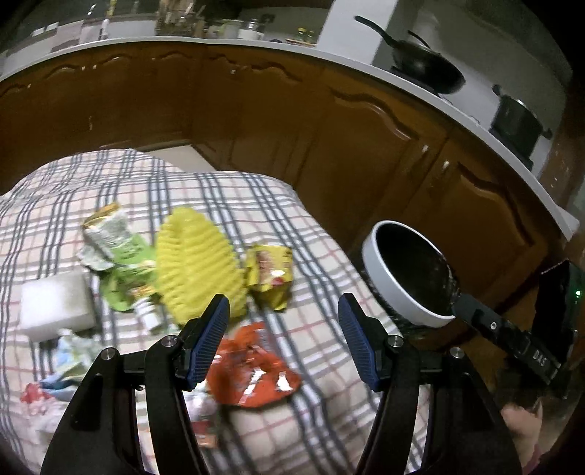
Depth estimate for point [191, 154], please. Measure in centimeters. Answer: Approximately 132.4 centimeters
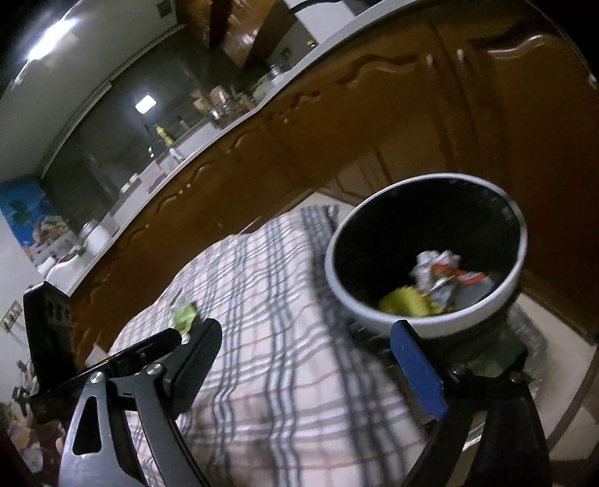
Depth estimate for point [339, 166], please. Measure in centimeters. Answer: Approximately 102.4 centimeters
